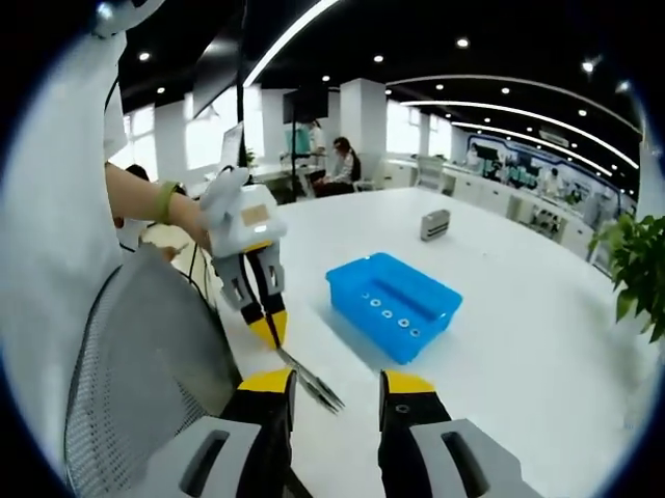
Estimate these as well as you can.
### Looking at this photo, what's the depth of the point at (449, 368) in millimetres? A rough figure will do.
225 mm, roughly.

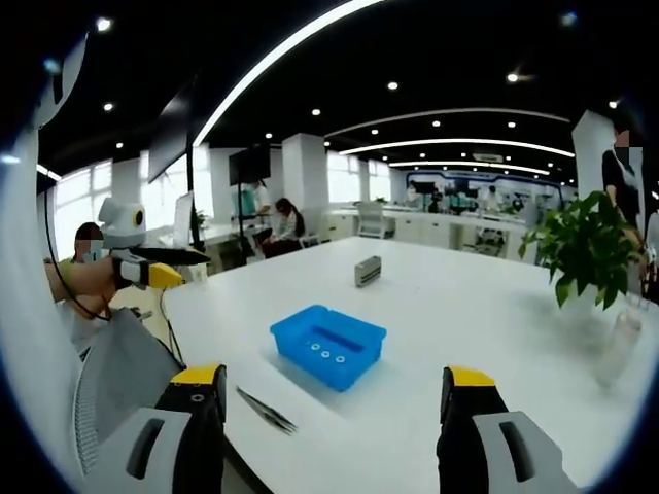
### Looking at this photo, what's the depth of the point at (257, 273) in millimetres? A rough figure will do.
799 mm, roughly.

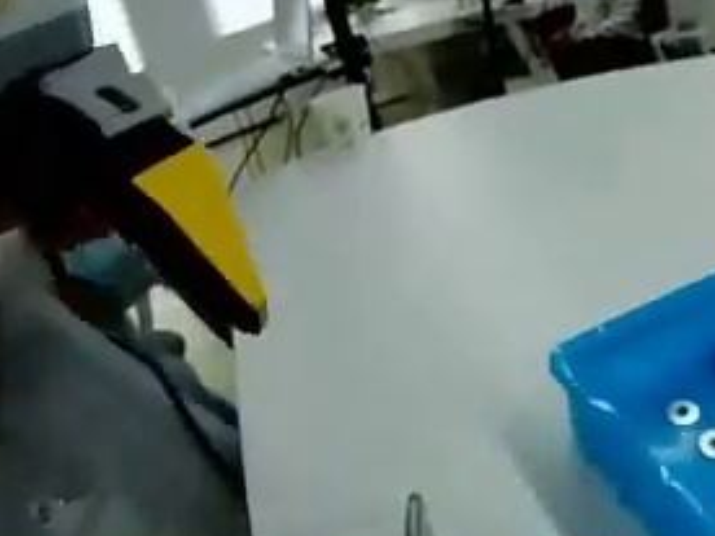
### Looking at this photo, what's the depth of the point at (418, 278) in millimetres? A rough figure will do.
400 mm, roughly.

